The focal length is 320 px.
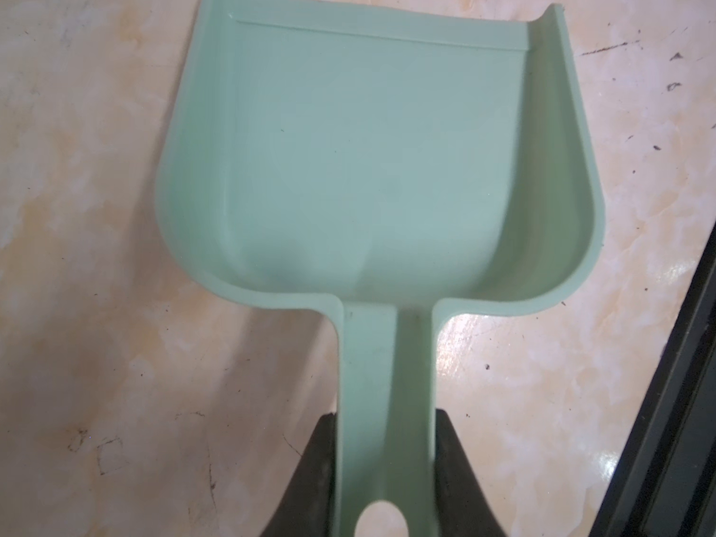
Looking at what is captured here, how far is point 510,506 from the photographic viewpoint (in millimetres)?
160

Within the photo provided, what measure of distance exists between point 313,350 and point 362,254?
51 mm

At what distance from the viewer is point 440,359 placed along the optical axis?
0.505 ft

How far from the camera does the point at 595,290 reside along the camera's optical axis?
6.13 inches

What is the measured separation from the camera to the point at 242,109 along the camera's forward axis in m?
0.133

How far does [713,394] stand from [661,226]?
3.49 inches

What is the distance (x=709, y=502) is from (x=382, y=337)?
0.723ft

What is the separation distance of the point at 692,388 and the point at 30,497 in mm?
317

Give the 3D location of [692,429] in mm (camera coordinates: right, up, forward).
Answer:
(176, -79, 161)

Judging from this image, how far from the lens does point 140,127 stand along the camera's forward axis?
0.465 feet

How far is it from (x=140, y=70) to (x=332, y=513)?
171 mm

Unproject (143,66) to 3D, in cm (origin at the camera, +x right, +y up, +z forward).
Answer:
(-9.2, 8.2, 14.0)

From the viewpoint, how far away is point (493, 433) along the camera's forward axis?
15.8 centimetres

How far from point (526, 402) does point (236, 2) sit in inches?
8.54

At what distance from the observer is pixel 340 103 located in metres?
0.135

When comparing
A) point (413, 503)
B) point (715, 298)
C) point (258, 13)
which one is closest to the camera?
point (413, 503)

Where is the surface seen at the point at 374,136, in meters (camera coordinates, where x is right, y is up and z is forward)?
(0.008, 0.053, 0.134)

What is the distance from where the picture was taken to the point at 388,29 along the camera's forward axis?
136 millimetres

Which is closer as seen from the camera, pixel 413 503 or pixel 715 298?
pixel 413 503

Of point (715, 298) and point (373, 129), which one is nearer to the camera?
point (373, 129)

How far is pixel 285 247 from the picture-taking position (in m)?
0.128

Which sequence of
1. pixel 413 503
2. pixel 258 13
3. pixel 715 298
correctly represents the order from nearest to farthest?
1. pixel 413 503
2. pixel 258 13
3. pixel 715 298

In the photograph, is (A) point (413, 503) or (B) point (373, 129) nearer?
(A) point (413, 503)
